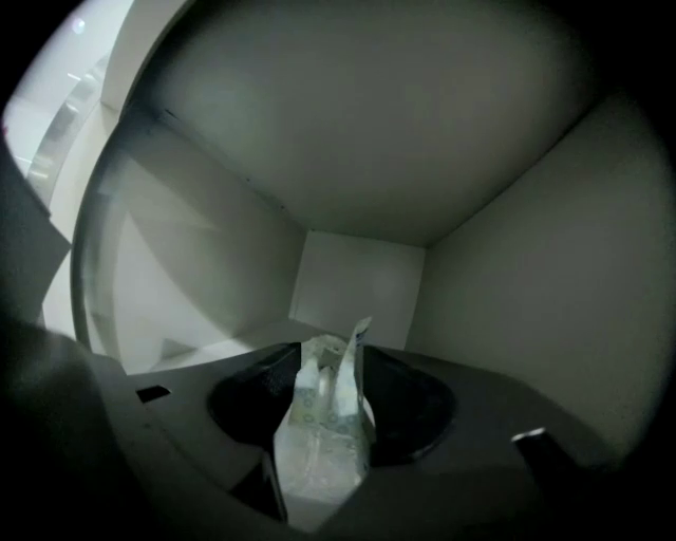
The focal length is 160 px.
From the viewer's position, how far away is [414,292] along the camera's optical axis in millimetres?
316

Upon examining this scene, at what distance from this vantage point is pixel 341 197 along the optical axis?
0.197 metres

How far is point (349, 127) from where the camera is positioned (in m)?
0.092

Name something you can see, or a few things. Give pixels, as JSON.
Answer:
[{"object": "crinkled whitish plastic packet", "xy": [322, 424]}]

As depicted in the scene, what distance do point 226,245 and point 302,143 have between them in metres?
0.155

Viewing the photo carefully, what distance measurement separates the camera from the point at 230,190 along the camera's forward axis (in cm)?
16.7

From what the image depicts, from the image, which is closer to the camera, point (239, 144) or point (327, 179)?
point (239, 144)

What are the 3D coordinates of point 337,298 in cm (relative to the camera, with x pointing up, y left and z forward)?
(-6.9, -0.1, 36.2)

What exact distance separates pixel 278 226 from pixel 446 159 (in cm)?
27.0

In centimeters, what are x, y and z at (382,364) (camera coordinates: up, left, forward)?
(-4.9, -2.4, 7.3)

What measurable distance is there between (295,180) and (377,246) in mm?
226

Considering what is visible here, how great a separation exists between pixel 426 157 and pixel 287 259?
303 mm

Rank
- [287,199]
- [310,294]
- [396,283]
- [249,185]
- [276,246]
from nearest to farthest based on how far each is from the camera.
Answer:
[249,185], [287,199], [276,246], [396,283], [310,294]

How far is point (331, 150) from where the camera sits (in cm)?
11.9

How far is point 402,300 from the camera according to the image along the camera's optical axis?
1.055 ft

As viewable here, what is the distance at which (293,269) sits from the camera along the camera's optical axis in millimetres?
370

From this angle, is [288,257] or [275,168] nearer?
[275,168]

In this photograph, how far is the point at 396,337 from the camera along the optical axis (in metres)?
0.316
